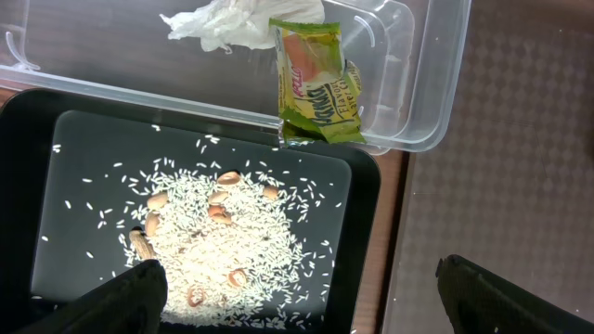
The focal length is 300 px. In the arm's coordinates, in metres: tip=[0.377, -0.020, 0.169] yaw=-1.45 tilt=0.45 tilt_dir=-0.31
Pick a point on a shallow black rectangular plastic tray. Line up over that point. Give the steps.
Shallow black rectangular plastic tray: pixel (33, 109)
Going straight down, the gripper lands at: (258, 196)
Offset right in the picture ≈ -0.158 m
Offset up in the picture ≈ 0.068 m
Picture right, in the arm's axes = (cos(yaw), sin(yaw)) = (cos(-1.45), sin(-1.45)) = (0.121, -0.993)
Picture up, in the arm's axes = (-sin(yaw), cos(yaw)) = (0.993, 0.121)
Move = offset right × picture right + offset up × picture up = -0.158 × (0.121, -0.993) + 0.068 × (0.993, 0.121) = (0.048, 0.165) m
Target = tip + move = (0.377, -0.020) + (0.048, 0.165) = (0.425, 0.145) m
Distance to move = √(0.048² + 0.165²) = 0.172 m
Lined up before moving (within 0.02 m)? 0.172 ≥ 0.02, so no
